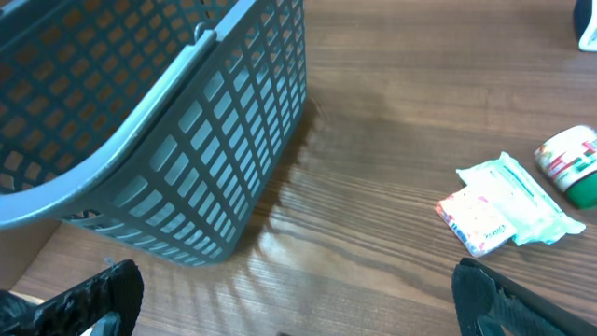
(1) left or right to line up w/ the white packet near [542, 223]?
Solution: right
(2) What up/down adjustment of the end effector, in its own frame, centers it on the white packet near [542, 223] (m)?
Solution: Shift 0.134 meters down.
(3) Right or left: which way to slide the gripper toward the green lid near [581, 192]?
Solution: The answer is right.
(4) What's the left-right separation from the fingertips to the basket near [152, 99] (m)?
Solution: Maybe 0.088 meters left.
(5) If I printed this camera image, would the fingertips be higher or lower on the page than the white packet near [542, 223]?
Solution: In the camera image, the fingertips appear lower than the white packet near [542, 223].
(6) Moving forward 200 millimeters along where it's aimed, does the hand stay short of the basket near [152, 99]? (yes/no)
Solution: no
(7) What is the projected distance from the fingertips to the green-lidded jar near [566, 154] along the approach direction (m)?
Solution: About 0.261 meters.
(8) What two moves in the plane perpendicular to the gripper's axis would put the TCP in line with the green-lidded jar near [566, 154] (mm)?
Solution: Go 321 millimeters right and 70 millimeters down.
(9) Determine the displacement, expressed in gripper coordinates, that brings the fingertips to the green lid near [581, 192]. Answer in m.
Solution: You'd move 0.329 meters right, 0.106 meters down and 0.232 meters forward.
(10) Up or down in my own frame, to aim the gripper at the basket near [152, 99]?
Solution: In the end effector's frame, pointing straight at the basket near [152, 99] requires the gripper to move up.
